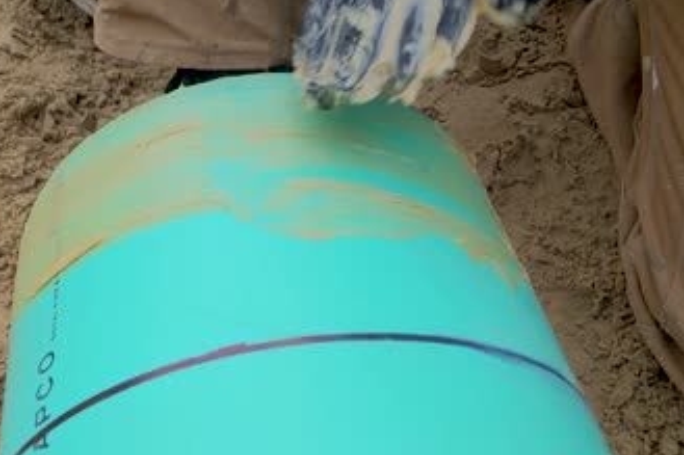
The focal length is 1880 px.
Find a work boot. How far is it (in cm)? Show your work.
Pixel: (208, 75)
Edge pixels: (169, 82), (292, 67)
Size in pixels = sqrt((292 - 169)**2 + (82 - 67)**2) = 124 px
Physical size ~ 10.5 cm
Distance = focal length * physical size / size in pixels = 1880 * 10.5 / 124 = 159.2 cm
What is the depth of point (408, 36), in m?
1.201
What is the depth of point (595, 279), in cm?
159.9
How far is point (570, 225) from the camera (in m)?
1.641
